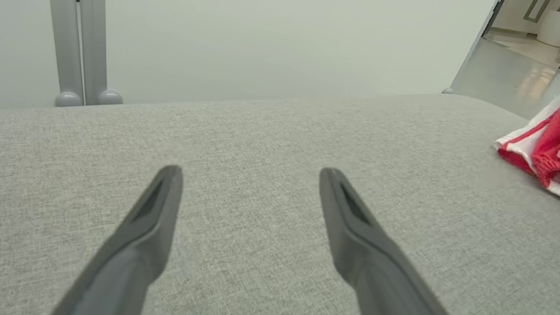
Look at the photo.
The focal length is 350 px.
Query: What's the distance from my viewpoint to the grey upright post near column 94, row 20?
Result: The depth is 492 mm.
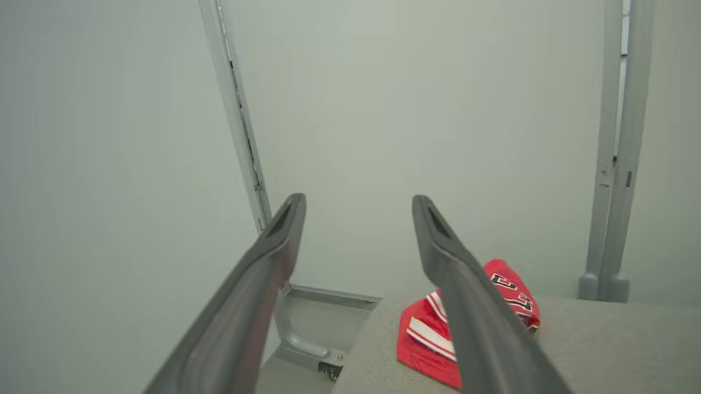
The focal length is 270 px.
Query: What's the distance from my viewpoint to the garment near column 432, row 339?
Result: The depth is 348 mm.
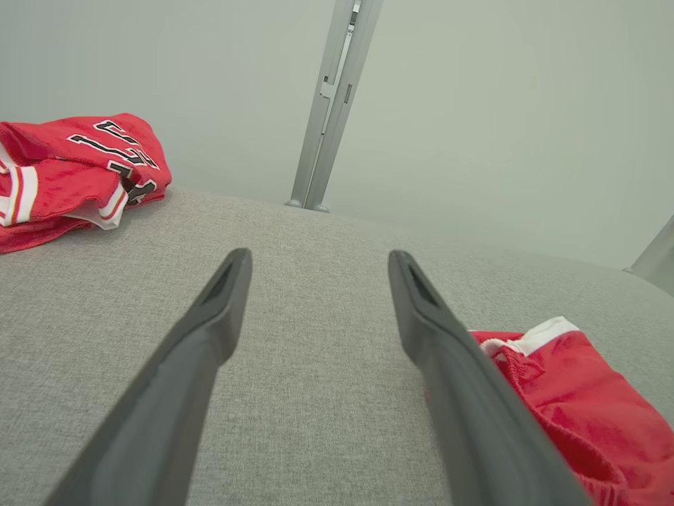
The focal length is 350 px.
Query: What's the distance from my viewpoint to the garment near column 597, row 422?
Result: The depth is 214 mm.
